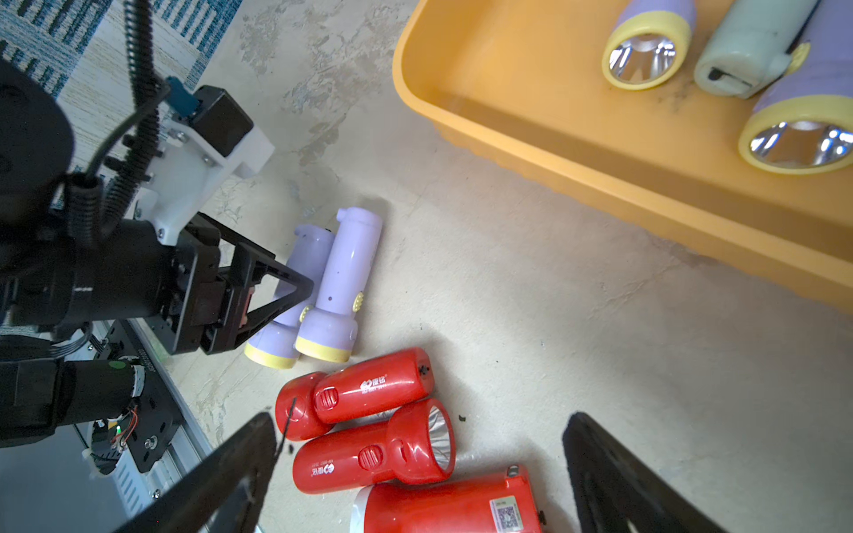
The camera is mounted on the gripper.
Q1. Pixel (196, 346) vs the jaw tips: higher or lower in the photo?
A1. higher

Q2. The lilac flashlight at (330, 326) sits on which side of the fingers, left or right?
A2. left

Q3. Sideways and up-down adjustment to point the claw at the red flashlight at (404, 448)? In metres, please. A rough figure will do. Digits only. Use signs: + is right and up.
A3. -0.01, -0.10

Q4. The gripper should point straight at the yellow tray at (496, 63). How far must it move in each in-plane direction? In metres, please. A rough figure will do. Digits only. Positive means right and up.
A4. +0.06, +0.12

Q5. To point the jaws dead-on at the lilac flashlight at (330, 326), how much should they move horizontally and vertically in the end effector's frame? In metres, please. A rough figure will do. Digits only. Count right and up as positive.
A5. -0.07, -0.06

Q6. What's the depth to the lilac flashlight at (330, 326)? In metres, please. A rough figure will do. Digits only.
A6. 0.24

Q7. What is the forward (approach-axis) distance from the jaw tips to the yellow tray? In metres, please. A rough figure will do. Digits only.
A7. 0.25

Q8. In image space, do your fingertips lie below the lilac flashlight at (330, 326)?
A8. yes

